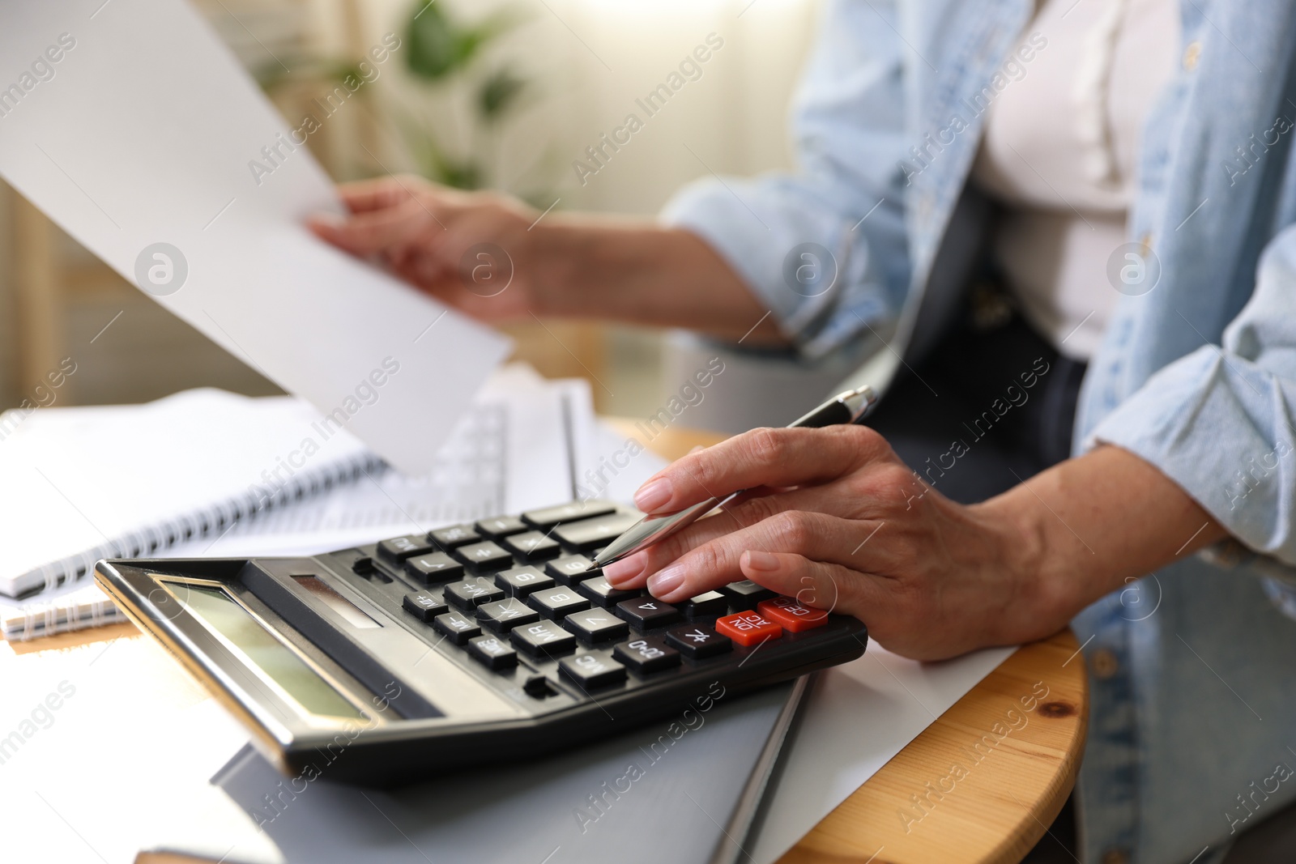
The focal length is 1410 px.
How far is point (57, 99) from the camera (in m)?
0.45
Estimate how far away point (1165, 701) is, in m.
0.47
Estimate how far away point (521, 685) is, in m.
0.31
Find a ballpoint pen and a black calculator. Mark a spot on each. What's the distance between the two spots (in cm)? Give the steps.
Ballpoint pen: at (691, 514), depth ≈ 37.1 cm
Black calculator: at (463, 641), depth ≈ 33.1 cm
Difference in the image plane ≈ 6.1 cm
Depth difference = 37.1 − 33.1 = 4.0 cm
Distance = √(difference in the image plane² + depth difference²) = √(6.1² + 4.0²) = 7.3 cm
